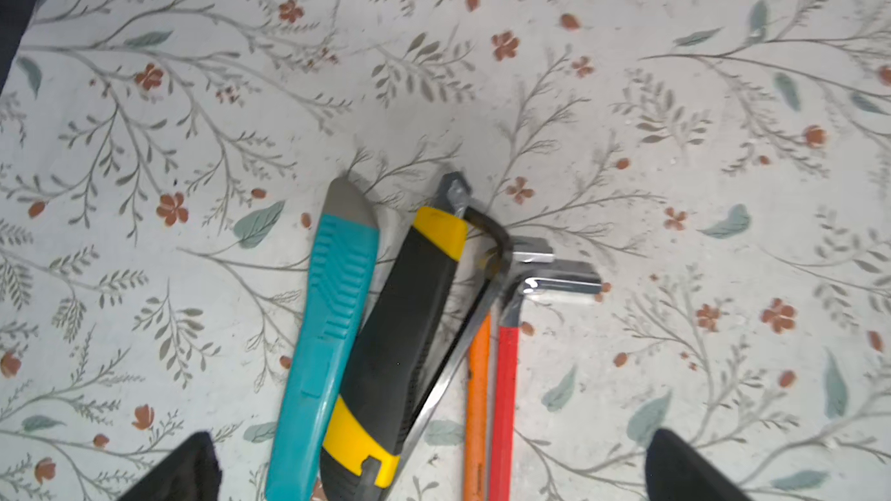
If this photo were flipped upside down, would the handle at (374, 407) appear above the teal cutter?
=> yes
If y counts upward from the bottom of the image, does max(y of the teal cutter, y of the handle) equal the y of the teal cutter?
=> yes
